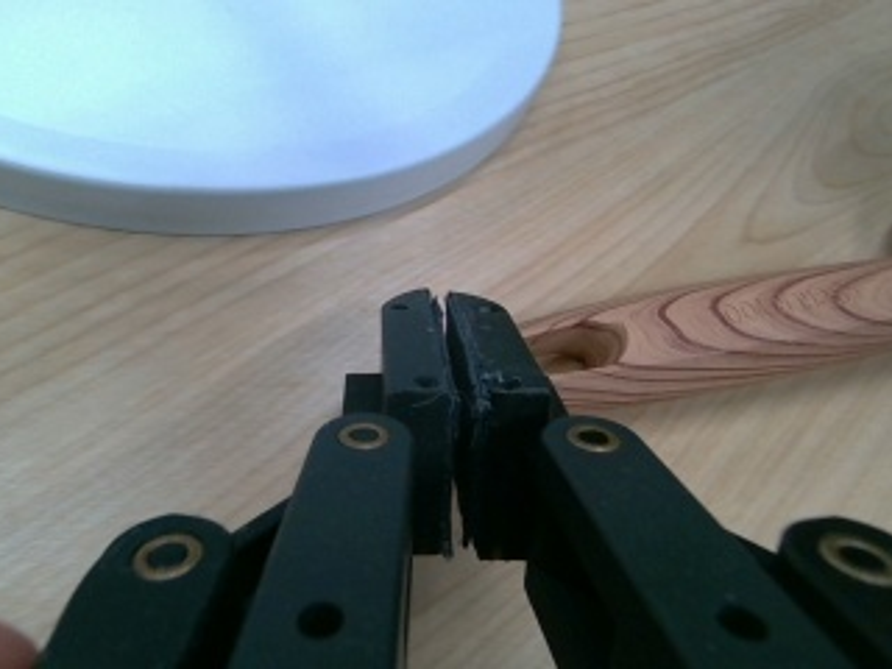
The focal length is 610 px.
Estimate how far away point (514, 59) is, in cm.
15.3
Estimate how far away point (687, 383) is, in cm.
11.1
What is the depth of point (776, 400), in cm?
13.2
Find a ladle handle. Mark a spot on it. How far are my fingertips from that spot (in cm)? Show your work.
Where the fingertips would meet: pixel (430, 374), depth ≈ 11.4 cm
Ladle handle: pixel (751, 327), depth ≈ 11.5 cm
Forward = object depth - fingertip depth = 11.5 - 11.4 = 0.1 cm
Right of the fingertips ≈ 6.2 cm
Down from the fingertips ≈ -0.9 cm
Distance = √(forward² + right² + down²) = √(0.1² + 6.2² + (-0.9)²) = 6.3 cm
